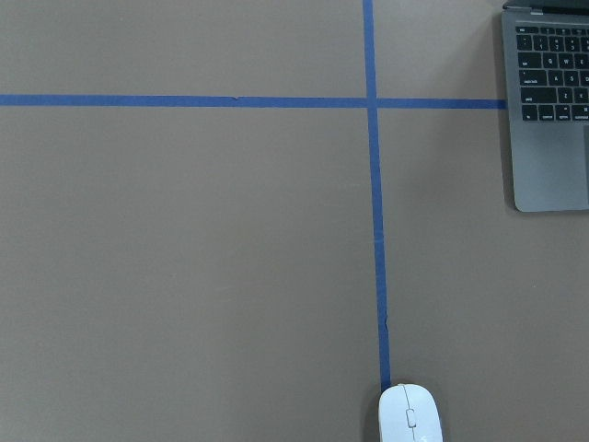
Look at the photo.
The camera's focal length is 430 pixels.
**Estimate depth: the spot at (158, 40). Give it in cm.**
Approximately 39.6cm.

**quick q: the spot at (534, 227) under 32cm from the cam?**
no

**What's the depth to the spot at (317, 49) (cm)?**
The camera is 41.8cm from the spot at (317, 49).

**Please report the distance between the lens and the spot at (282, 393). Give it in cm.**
Depth: 39.7cm.

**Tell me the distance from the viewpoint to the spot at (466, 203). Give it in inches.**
17.0in, roughly.

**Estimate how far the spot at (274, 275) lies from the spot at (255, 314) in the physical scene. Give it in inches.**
Around 1.6in.

